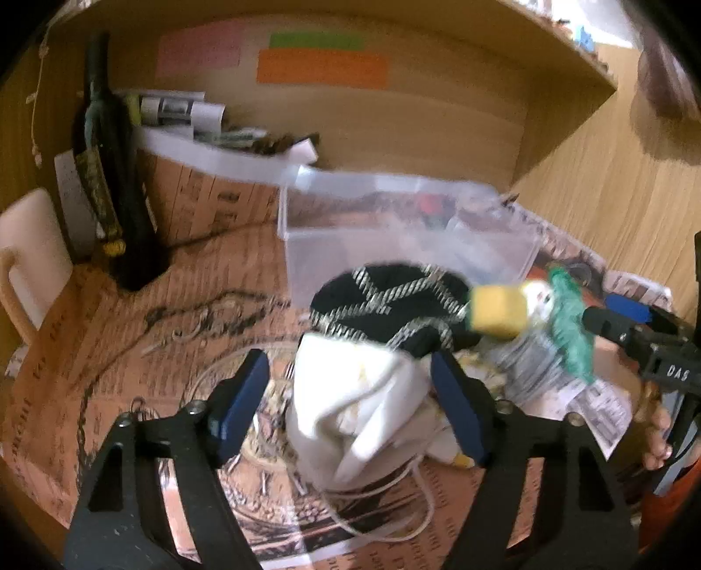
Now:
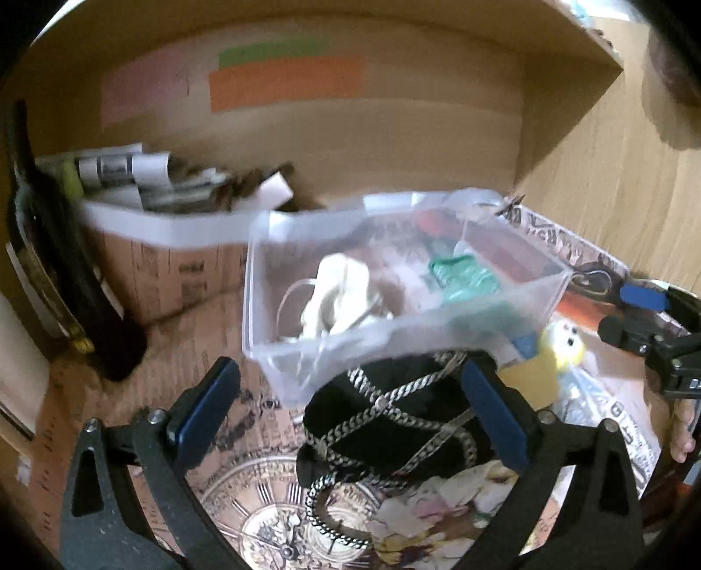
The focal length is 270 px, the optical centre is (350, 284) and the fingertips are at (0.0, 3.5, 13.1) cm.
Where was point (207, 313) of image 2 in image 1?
[232, 239]
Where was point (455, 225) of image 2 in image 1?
[452, 211]
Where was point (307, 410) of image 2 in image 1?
[315, 296]
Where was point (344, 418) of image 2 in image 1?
[345, 303]
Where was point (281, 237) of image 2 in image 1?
[304, 187]
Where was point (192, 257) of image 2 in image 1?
[232, 187]
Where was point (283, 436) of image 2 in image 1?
[288, 328]
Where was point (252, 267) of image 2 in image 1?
[287, 195]
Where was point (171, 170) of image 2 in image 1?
[222, 120]
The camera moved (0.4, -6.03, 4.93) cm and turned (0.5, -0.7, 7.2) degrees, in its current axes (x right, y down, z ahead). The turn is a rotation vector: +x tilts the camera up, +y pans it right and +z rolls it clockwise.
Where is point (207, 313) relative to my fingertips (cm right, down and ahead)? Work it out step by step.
Same point in image 1: (232, 239)
Lens distortion: too large to triangulate
Depth by eye ≈ 24.1 cm
Right of the camera ≈ -14.2 cm
Down from the camera ≈ 2.9 cm
Offset = (right, down, depth) - fingertips = (-14.2, 2.9, 24.1) - (0.0, 3.5, 13.1) = (-14.2, -0.6, 11.0) cm
Between the fingers? no
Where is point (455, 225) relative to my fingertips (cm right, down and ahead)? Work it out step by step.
Same point in image 1: (452, 211)
Lens distortion: too large to triangulate
Depth by eye ≈ 31.8 cm
Right of the camera ≈ 13.3 cm
Down from the camera ≈ -7.5 cm
Offset = (right, down, depth) - fingertips = (13.3, -7.5, 31.8) - (0.0, 3.5, 13.1) = (13.3, -11.0, 18.7) cm
Between the fingers? no
